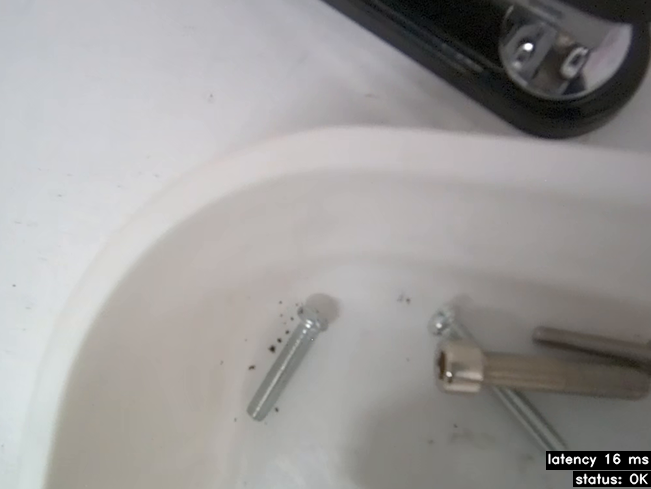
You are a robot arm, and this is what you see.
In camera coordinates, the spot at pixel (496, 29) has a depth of 12.2 cm.
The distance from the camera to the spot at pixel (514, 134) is 12.4 cm.
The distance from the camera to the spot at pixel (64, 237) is 13.9 cm.
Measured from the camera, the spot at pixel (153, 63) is 14.3 cm away.
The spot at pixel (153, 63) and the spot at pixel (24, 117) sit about 5.0 cm from each other.
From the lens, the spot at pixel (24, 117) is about 14.6 cm away.
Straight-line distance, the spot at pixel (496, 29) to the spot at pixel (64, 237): 13.8 cm.
